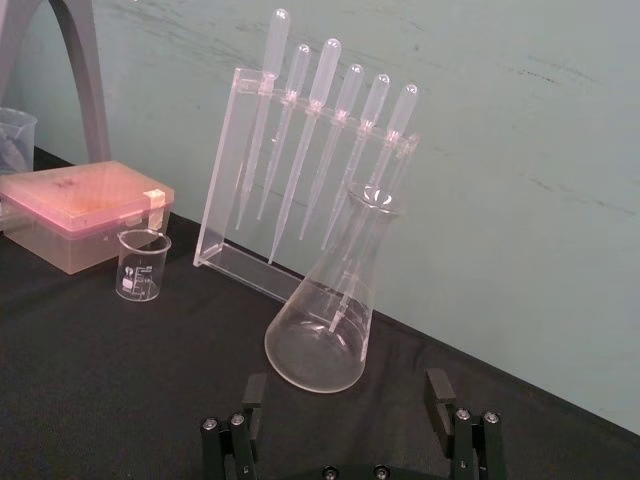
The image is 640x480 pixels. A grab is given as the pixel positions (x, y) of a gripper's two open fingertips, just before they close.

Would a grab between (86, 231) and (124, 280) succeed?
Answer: No

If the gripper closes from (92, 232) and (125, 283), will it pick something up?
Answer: No

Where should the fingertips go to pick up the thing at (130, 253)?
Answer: [[99, 266], [179, 273]]

